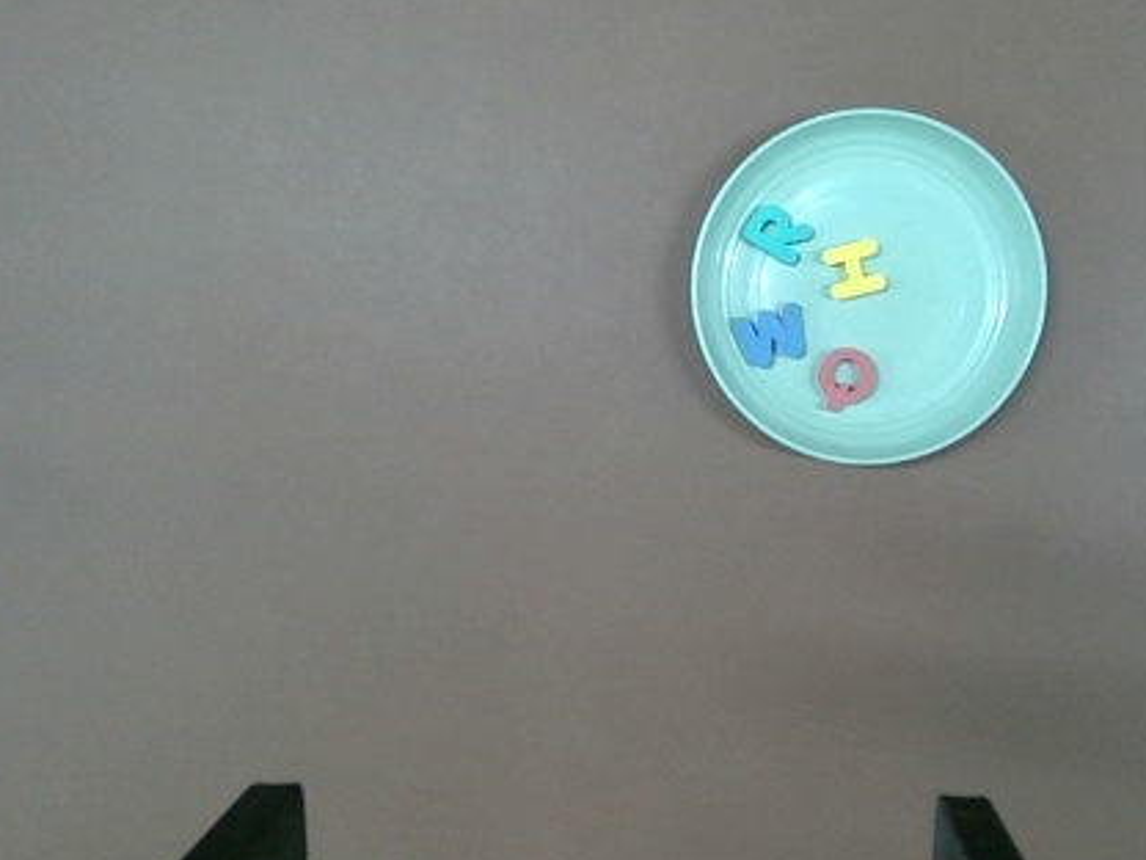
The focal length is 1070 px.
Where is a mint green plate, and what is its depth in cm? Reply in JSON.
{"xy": [946, 337], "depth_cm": 62.2}
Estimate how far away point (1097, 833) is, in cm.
64.9
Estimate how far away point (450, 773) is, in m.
0.663
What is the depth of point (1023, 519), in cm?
63.5
